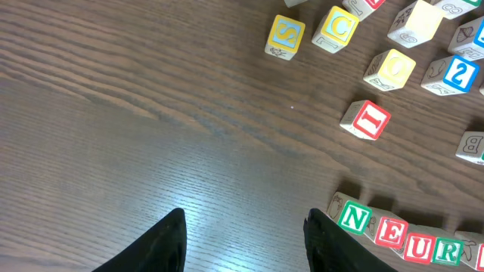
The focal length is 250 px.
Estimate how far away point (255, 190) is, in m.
0.274
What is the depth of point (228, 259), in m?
0.278
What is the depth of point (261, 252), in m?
0.279
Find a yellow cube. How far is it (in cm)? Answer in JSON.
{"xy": [389, 71], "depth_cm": 23.9}
